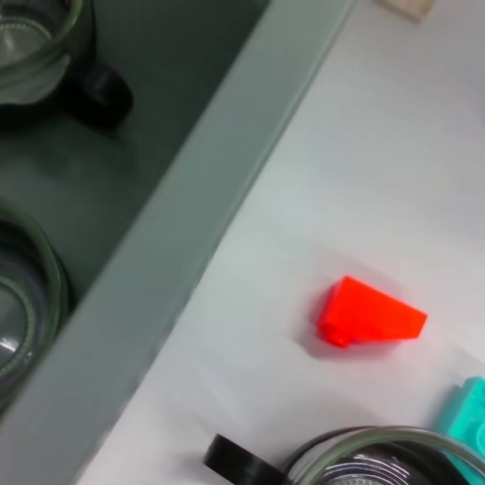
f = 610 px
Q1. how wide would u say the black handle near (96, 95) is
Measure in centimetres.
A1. 2.5 cm, roughly.

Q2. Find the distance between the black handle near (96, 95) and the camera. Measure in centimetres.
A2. Its depth is about 22.8 cm.

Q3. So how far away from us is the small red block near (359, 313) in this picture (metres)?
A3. 0.220 m or so.

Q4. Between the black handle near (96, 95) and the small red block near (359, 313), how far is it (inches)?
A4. Straight line: 4.9 in.

